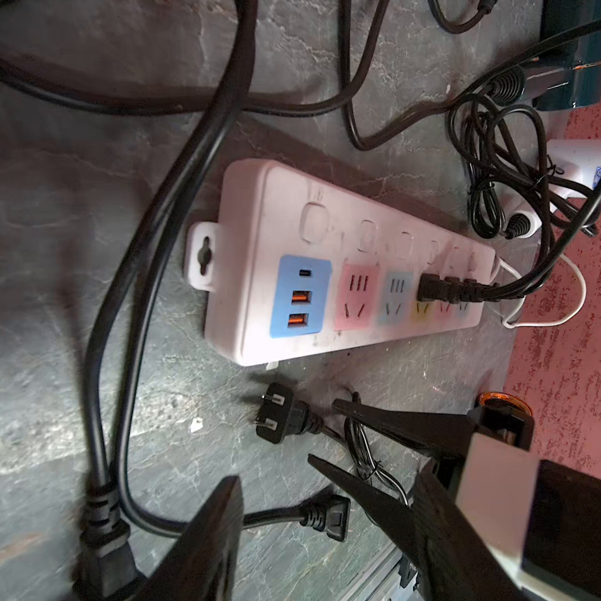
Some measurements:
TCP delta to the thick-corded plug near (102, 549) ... 8.3 centimeters to the left; 4.5 centimeters down; 1.0 centimeters forward
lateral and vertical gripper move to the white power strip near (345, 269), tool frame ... 0.9 centimeters to the right; 2.0 centimeters up
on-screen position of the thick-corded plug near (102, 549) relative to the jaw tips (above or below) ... below
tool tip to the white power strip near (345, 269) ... 10.4 centimeters
